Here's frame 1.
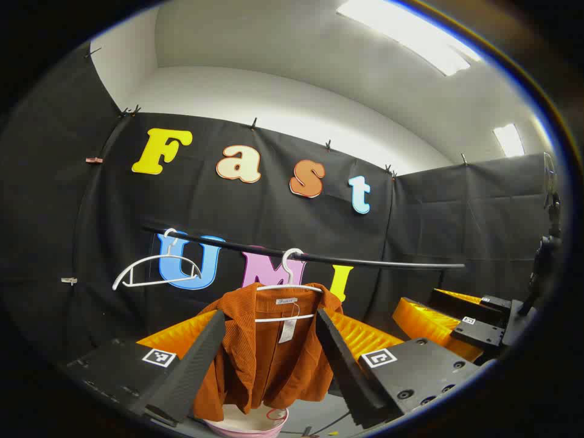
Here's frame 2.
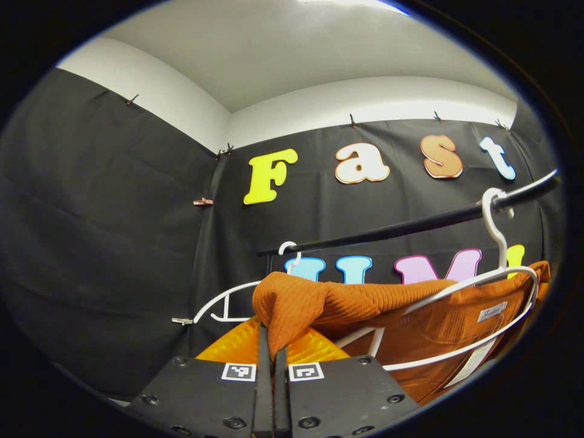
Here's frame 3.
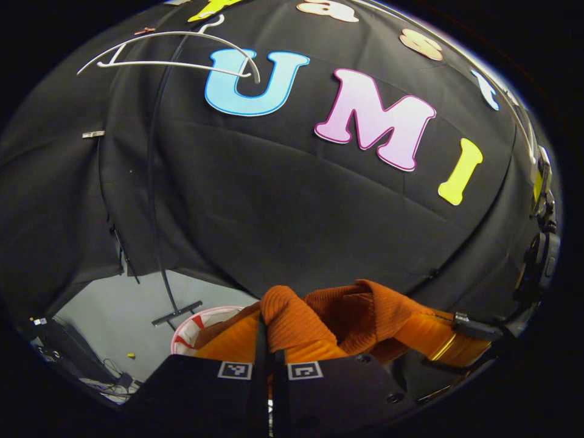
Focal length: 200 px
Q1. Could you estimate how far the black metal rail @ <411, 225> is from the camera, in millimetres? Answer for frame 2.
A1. 203 mm

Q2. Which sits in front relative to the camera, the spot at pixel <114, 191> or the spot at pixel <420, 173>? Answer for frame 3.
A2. the spot at pixel <420, 173>

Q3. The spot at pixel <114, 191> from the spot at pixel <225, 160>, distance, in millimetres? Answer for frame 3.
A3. 619 mm

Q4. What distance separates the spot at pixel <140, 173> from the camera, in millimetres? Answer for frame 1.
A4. 749 mm

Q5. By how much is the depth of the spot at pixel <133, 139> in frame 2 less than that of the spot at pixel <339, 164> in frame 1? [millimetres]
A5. 461 mm

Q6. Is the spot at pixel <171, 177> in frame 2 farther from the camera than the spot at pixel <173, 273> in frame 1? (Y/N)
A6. Y

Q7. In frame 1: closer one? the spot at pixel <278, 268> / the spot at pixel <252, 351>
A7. the spot at pixel <252, 351>

